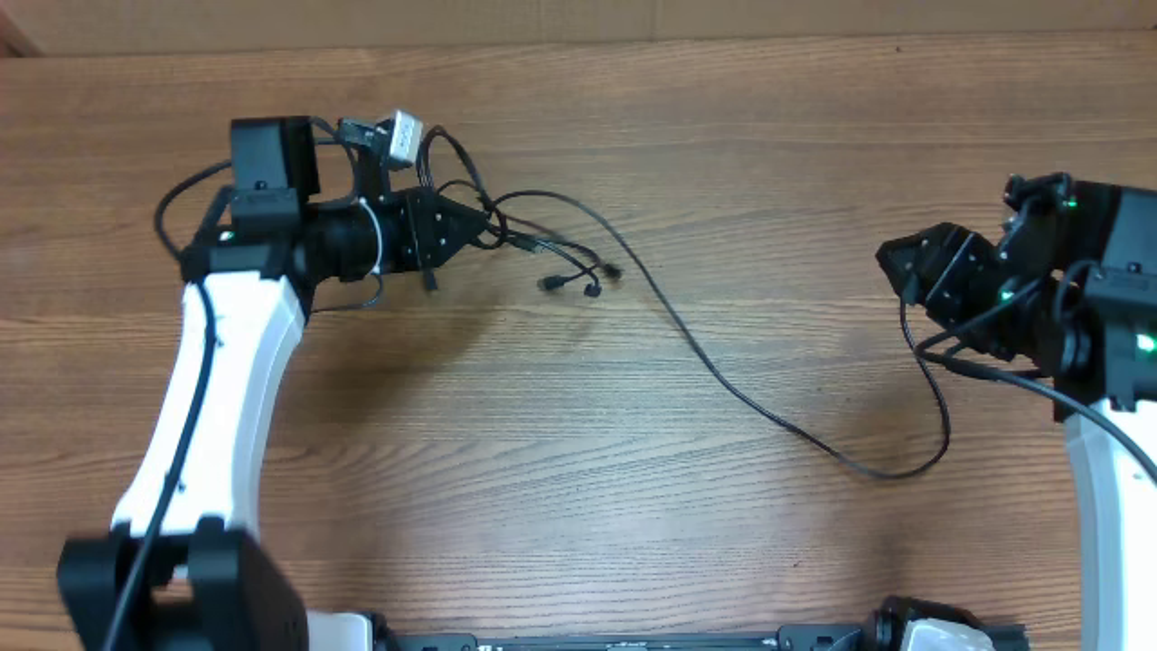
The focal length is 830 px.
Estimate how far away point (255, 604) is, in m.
0.417
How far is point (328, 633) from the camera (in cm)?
60.2
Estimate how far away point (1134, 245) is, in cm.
49.2
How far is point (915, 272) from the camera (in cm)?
62.9
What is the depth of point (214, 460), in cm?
44.3
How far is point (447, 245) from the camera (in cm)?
71.4
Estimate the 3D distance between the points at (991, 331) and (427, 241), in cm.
44.2
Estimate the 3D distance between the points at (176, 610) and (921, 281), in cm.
54.9
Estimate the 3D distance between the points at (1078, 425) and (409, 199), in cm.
48.4
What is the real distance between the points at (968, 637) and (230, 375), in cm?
57.6
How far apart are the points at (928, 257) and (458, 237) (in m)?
0.386
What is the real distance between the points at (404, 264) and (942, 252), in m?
0.423
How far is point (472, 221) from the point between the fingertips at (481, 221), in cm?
1.4
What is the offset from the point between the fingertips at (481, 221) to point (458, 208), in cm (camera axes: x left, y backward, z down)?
1.8, 2.6, -0.8
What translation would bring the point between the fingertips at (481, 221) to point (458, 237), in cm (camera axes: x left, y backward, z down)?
1.7, 2.9, 1.8
